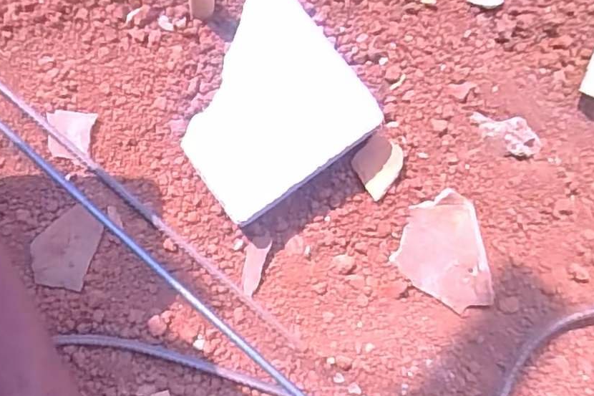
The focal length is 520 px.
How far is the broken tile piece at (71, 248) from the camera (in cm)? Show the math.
Opposite edges: (80, 205), (48, 287)
True size: about 9.9 cm
Apparent size = sqrt((80 - 48)^2 + (287 - 205)^2) = 88 px
Depth = focal length * true size / apparent size = 520 * 9.9 / 88 = 58.5 cm
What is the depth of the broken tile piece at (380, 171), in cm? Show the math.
Opposite edges: (399, 145), (365, 189)
True size: about 6.5 cm
Apparent size = sqrt((399 - 365)^2 + (189 - 145)^2) = 56 px
Depth = focal length * true size / apparent size = 520 * 6.5 / 56 = 60.4 cm
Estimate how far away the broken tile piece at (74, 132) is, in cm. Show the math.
Opposite edges: (46, 117), (97, 117)
True size: about 6.1 cm
Apparent size = 97 - 46 = 51 px
Depth = focal length * true size / apparent size = 520 * 6.1 / 51 = 62.2 cm
